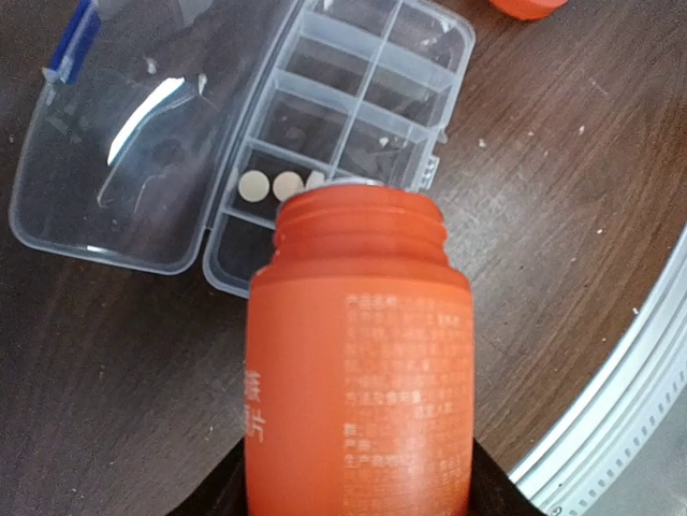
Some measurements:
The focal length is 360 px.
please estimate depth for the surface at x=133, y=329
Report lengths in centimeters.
About 13.0 cm.
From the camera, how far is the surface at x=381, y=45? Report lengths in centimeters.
About 11.9 cm.
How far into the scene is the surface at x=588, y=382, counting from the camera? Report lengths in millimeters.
About 183 mm.
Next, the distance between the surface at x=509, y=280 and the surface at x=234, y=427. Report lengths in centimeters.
About 14.2 cm.
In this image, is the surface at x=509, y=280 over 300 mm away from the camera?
Nope.
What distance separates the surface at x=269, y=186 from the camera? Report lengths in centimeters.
About 12.6 cm.
